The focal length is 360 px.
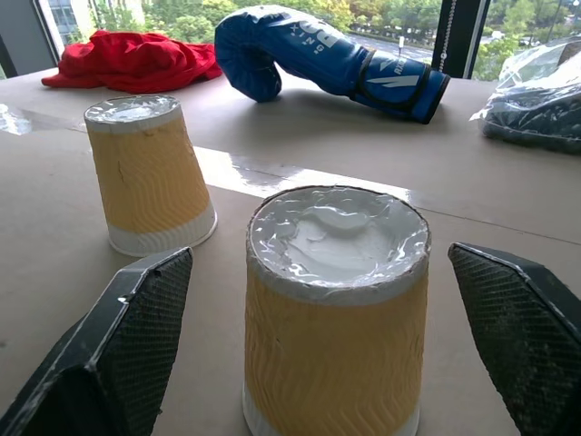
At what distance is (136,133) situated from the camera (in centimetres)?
19.5

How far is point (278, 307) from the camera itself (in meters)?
0.100

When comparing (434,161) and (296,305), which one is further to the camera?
(434,161)

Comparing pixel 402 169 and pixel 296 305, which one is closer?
pixel 296 305

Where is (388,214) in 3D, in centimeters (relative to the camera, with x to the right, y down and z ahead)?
(3.3, -0.1, 11.5)

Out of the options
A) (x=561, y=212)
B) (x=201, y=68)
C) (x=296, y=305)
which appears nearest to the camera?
(x=296, y=305)

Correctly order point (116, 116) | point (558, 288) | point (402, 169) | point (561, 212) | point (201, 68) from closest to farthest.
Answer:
point (558, 288)
point (116, 116)
point (561, 212)
point (402, 169)
point (201, 68)

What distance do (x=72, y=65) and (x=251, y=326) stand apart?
2.011ft

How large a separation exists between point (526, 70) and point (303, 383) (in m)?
0.448

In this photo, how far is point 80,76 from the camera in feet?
1.865

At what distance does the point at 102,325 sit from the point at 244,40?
419 millimetres

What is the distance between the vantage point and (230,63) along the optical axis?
0.438 meters

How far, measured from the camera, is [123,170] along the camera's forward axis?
0.203m

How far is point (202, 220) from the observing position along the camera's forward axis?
0.780ft

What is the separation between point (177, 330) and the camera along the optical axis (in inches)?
3.51

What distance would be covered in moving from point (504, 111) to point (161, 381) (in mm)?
410

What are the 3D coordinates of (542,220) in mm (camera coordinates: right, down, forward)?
(179, 2, 246)

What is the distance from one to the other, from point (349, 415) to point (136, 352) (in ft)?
0.235

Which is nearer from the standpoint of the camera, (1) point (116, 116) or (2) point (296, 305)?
(2) point (296, 305)

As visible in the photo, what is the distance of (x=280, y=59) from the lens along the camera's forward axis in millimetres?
424

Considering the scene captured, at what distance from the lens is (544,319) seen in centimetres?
6.5

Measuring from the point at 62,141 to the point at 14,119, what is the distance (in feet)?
0.429

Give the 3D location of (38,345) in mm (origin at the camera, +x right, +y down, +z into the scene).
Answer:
(-119, 62, 173)
